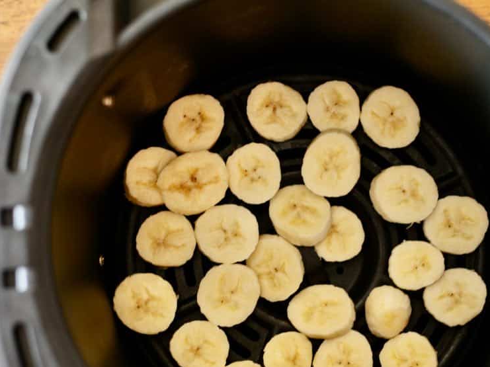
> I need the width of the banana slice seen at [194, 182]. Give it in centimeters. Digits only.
3.2
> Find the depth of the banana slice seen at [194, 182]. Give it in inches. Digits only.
17.3
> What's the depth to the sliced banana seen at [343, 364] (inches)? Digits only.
17.0
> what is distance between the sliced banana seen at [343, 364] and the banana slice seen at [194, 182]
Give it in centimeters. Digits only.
10.8
